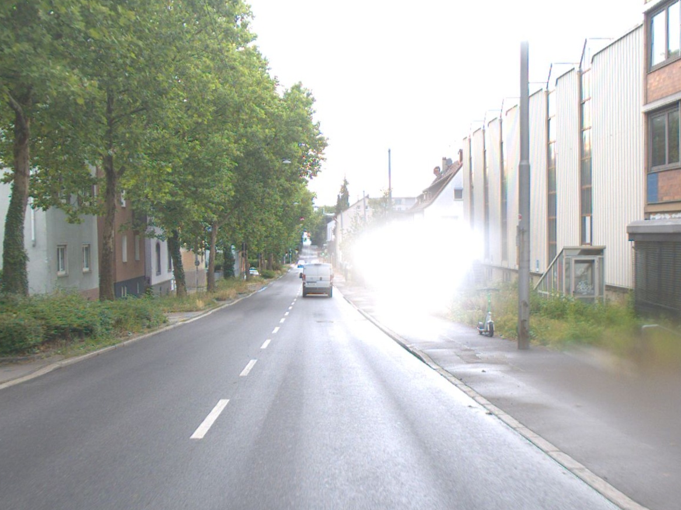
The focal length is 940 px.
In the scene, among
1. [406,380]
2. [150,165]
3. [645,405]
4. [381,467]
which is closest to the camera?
[381,467]

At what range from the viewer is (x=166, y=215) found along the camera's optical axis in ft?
134

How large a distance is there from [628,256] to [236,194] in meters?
28.1

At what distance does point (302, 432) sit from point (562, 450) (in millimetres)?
2628

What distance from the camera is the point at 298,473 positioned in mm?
7521

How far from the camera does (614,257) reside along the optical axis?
36951 millimetres

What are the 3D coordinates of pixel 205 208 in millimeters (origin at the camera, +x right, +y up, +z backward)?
(-6781, 2225, -47515)

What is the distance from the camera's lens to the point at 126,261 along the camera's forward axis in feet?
188

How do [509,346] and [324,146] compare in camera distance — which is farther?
[324,146]

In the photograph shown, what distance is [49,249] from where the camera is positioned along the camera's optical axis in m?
40.7

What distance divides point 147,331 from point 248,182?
36.8 m

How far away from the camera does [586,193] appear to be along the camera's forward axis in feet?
134

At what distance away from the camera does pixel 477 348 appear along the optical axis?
755 inches

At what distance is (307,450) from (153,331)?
60.5 ft

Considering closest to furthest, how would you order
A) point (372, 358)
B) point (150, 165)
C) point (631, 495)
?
point (631, 495) < point (372, 358) < point (150, 165)

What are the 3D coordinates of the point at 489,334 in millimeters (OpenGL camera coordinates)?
(3723, -1888, -23424)

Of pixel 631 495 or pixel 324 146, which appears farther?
pixel 324 146

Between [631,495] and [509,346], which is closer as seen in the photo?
[631,495]

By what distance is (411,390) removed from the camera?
13178 millimetres

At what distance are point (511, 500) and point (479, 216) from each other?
61106mm

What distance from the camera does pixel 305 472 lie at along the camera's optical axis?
748 centimetres

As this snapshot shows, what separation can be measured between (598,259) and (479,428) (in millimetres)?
24780

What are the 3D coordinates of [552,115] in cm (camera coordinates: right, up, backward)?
(1045, 653, -4643)
